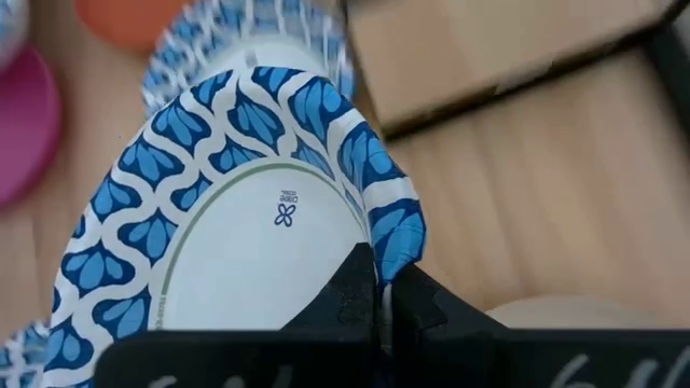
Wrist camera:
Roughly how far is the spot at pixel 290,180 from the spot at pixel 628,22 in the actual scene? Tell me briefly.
They're about 9.9 in apart.

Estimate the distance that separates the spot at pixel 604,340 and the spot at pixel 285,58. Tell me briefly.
About 13.0 in, straight-line.

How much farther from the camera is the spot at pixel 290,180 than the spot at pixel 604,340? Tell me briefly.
Close to 4.7 in.

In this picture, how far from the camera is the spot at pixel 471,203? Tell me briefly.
Close to 10.9 in.

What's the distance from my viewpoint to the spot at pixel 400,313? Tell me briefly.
2.9 in from the camera.

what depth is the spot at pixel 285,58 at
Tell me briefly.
Depth: 12.7 in.

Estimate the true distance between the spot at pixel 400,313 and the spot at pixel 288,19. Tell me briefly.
About 11.7 in, straight-line.

